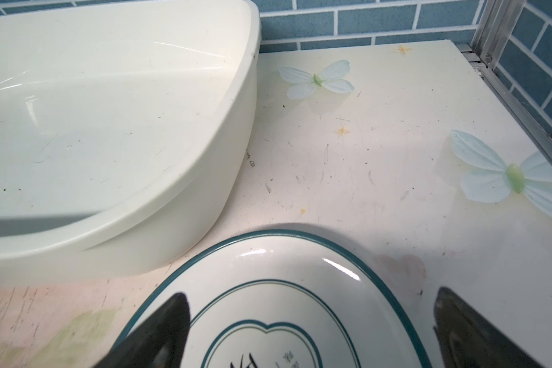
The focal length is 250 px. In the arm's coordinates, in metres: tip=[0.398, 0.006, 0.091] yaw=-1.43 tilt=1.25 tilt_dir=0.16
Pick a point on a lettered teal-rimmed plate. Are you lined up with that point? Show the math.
Lettered teal-rimmed plate: pixel (292, 307)
Going straight down, the gripper lands at: (314, 346)
Offset right in the image ≈ -0.013 m
Offset up in the image ≈ 0.020 m
Image right, in the arm's axes = (cos(yaw), sin(yaw)) = (cos(-1.43), sin(-1.43)) = (0.140, -0.990)
Image up, in the arm's axes = (-sin(yaw), cos(yaw)) = (0.990, 0.140)
Move = offset right × image right + offset up × image up = -0.013 × (0.140, -0.990) + 0.020 × (0.990, 0.140) = (0.018, 0.016) m
Goal = tip + move = (0.398, 0.006) + (0.018, 0.016) = (0.416, 0.022) m
Length of the move = √(0.018² + 0.016²) = 0.024 m
Lined up (within 0.02 m)? 0.024 ≥ 0.02, so no
